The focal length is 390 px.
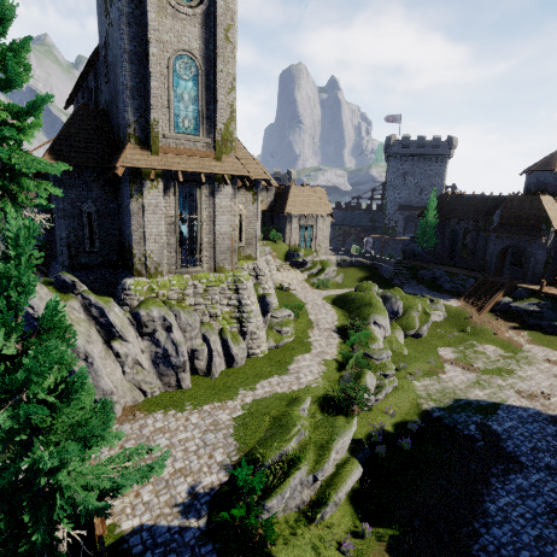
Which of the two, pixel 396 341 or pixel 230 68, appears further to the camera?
pixel 396 341

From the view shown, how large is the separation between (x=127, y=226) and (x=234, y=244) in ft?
19.4

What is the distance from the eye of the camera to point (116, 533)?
12661 mm

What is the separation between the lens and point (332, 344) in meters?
26.1

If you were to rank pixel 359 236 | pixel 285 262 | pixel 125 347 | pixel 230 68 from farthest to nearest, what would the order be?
1. pixel 359 236
2. pixel 285 262
3. pixel 230 68
4. pixel 125 347

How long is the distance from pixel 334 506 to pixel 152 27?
22.2 metres

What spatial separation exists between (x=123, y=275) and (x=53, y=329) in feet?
40.6

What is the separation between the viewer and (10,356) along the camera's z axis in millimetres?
9988

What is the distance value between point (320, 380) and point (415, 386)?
24.5 ft

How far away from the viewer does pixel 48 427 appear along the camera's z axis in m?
10.1

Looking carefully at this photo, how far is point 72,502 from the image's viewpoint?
9.49 m

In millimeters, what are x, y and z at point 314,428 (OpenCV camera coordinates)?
(1585, 6617, 16668)

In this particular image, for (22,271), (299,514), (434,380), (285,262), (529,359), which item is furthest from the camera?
(285,262)

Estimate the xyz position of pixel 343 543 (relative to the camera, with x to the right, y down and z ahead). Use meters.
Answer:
(2.35, 9.62, 13.58)

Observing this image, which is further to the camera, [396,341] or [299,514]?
[396,341]

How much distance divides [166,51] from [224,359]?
1614cm

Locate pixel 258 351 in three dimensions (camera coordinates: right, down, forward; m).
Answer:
(-1.18, 4.52, 23.64)

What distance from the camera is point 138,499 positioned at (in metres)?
13.7

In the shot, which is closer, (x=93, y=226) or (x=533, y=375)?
(x=93, y=226)

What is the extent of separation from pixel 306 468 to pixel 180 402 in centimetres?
733

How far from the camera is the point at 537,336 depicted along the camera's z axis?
34122 mm

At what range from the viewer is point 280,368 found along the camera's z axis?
22407 mm

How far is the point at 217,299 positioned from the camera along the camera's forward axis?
74.5ft
